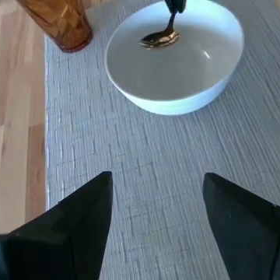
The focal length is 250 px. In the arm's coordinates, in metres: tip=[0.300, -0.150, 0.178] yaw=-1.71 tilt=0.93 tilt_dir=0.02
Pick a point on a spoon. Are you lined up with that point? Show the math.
Spoon: at (160, 38)
Going straight down, the gripper lands at: (187, 250)
Offset right in the picture ≈ -0.004 m
Offset up in the picture ≈ 0.248 m
Picture right, in the arm's axes = (cos(yaw), sin(yaw)) = (cos(-1.71), sin(-1.71)) = (-0.139, -0.990)
Picture up, in the arm's axes = (-sin(yaw), cos(yaw)) = (0.990, -0.139)
Move = offset right × picture right + offset up × picture up = -0.004 × (-0.139, -0.990) + 0.248 × (0.990, -0.139) = (0.246, -0.031) m
New position = tip + move = (0.300, -0.150) + (0.246, -0.031) = (0.546, -0.181) m
Distance to move = √(0.246² + (-0.031)²) = 0.248 m
Lined up (within 0.02 m)? 0.248 ≥ 0.02, so no
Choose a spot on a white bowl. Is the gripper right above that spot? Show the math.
White bowl: at (201, 74)
Going straight down, the gripper lands at: (187, 250)
Offset right in the picture ≈ 0.042 m
Offset up in the picture ≈ 0.213 m
Picture right, in the arm's axes = (cos(yaw), sin(yaw)) = (cos(-1.71), sin(-1.71)) = (-0.139, -0.990)
Picture up, in the arm's axes = (-sin(yaw), cos(yaw)) = (0.990, -0.139)
Move = offset right × picture right + offset up × picture up = 0.042 × (-0.139, -0.990) + 0.213 × (0.990, -0.139) = (0.205, -0.071) m
New position = tip + move = (0.300, -0.150) + (0.205, -0.071) = (0.505, -0.221) m
Distance to move = √(0.205² + (-0.071)²) = 0.217 m
Lined up (within 0.02 m)? 0.217 ≥ 0.02, so no
